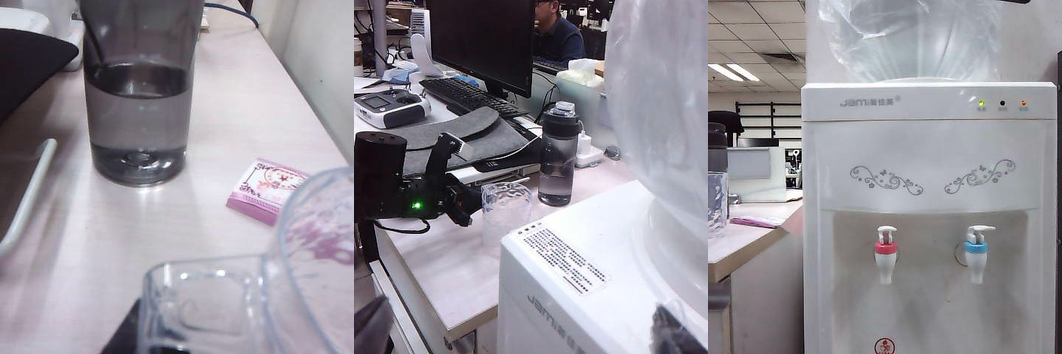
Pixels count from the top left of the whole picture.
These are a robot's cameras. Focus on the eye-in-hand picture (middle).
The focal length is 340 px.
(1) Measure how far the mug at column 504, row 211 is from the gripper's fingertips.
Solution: That's about 417 millimetres.
